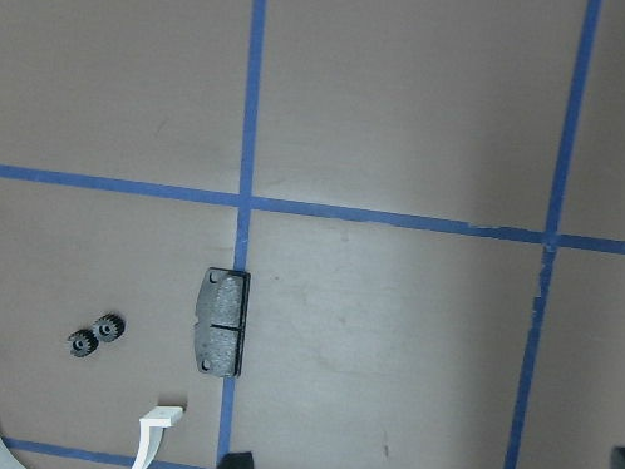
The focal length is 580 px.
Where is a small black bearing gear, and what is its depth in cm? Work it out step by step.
Location: (111, 325)
Endpoints: (98, 338), (120, 316)
Apparent span = sqrt((120 - 98)^2 + (338 - 316)^2) = 31 px
Real span ≈ 2.5 cm
Distance from the camera = focal length * real span / apparent span = 580 * 2.5 / 31 = 46.8 cm
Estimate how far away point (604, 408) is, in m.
0.466
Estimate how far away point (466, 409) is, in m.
0.474
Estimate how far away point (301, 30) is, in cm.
43.1
